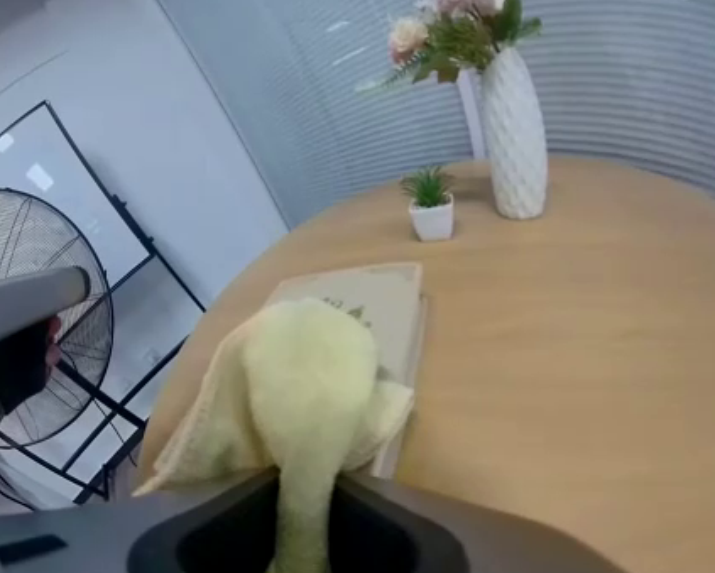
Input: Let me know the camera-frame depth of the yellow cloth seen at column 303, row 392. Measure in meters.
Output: Estimated at 0.096 m.
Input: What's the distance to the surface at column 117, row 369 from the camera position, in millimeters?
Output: Approximately 974 mm.
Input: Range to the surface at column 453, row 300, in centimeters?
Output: It's roughly 23.7 cm from the lens.
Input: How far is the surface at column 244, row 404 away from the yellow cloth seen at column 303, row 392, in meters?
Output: Best guess: 0.029 m.
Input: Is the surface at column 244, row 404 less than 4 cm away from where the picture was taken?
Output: no
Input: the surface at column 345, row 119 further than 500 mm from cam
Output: yes
